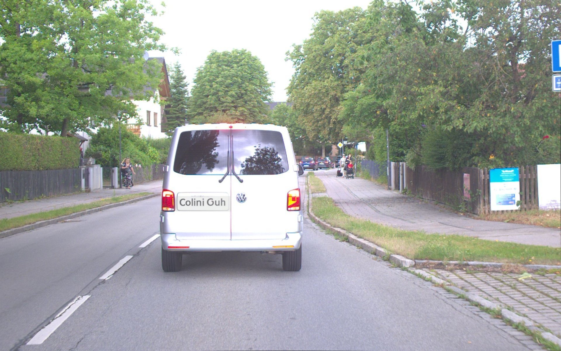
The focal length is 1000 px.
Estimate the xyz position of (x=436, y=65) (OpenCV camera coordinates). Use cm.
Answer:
(363, -243, 2302)

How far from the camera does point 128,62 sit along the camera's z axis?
39.9 metres

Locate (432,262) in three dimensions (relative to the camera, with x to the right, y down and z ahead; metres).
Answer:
(2.11, 1.23, 13.71)

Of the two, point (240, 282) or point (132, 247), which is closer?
point (240, 282)

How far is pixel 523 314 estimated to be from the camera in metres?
9.79

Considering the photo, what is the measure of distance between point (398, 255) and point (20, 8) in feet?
104

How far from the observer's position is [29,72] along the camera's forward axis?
1554 inches

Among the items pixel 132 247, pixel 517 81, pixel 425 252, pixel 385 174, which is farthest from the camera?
pixel 385 174

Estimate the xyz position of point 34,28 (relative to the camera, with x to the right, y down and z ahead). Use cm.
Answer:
(-1123, -654, 4599)

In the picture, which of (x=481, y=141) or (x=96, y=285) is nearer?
(x=96, y=285)

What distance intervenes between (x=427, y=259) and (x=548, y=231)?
197 inches

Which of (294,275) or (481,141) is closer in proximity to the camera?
(294,275)

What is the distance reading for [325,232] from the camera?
2055 centimetres

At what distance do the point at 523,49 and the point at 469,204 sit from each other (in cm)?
416

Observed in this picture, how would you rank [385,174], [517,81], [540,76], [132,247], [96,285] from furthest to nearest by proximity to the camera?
[385,174] > [517,81] > [540,76] > [132,247] > [96,285]

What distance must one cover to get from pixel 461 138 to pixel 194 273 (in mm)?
12319

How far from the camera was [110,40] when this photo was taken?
4189 centimetres

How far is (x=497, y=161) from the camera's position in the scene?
71.6 ft

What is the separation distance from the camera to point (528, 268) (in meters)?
12.6

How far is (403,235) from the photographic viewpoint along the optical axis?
57.2 feet

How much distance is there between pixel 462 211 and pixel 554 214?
13.2 feet

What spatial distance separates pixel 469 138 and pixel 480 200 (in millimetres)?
2326

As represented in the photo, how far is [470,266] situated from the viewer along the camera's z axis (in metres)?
13.1
